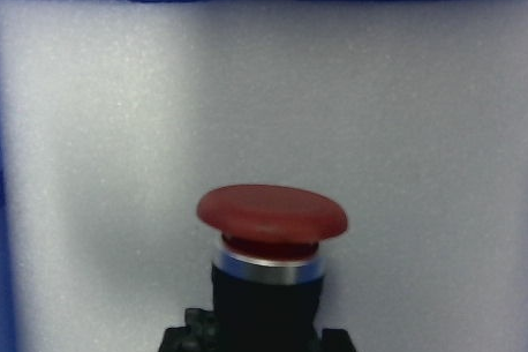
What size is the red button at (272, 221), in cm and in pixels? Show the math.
Physical size ≈ 4.0 cm
Edge pixels: (198, 212), (344, 230)
Apparent size = √((344 - 198)² + (230 - 212)²) = 147 px
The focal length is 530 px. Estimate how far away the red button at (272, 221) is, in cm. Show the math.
Depth = focal length × physical size / apparent size = 530 × 4.0 / 147 = 14.4 cm
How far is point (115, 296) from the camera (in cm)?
17.6
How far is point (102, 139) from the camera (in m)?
0.168
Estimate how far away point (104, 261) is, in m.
0.174
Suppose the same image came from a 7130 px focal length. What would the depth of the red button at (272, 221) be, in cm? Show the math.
Depth = focal length × physical size / apparent size = 7130 × 4.0 / 147 = 194.0 cm
